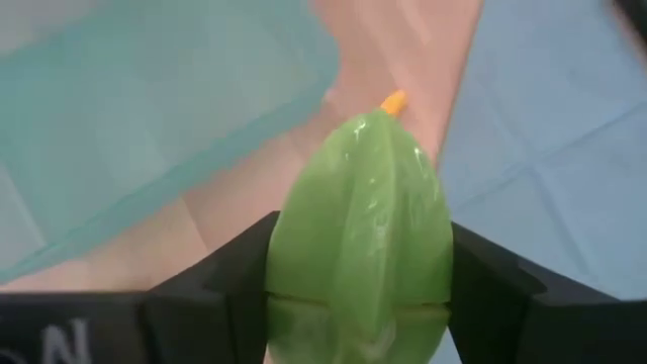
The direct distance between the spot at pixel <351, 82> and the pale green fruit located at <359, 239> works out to 0.21 metres.
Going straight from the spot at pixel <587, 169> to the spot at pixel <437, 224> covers 0.24 metres.
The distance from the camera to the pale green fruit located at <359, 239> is 0.08 metres.
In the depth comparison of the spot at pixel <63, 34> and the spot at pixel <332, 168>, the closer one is the spot at pixel <332, 168>.
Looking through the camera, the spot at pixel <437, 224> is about 0.09 metres away.
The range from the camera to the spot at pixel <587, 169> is 0.26 metres.
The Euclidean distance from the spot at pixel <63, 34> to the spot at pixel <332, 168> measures 0.30 metres.
